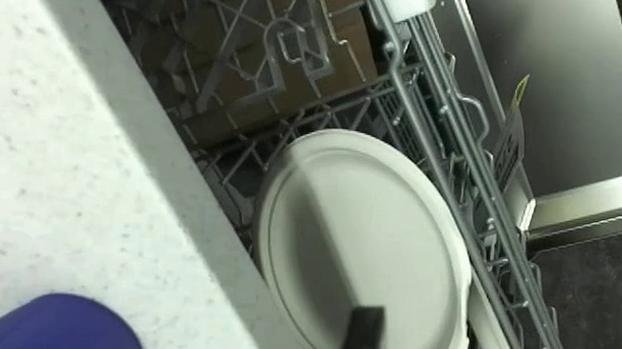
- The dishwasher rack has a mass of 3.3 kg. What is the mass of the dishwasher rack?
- 3.3 kg
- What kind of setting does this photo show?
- It shows a kitchen, looking down past a countertop into an open dishwasher.
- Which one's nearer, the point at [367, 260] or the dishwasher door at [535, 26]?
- The nearer one is the point at [367, 260].
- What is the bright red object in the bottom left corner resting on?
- The object in the bottom left corner is dark blue or purple, not red, and it appears to be on the pale speckled countertop.
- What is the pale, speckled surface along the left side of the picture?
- A countertop
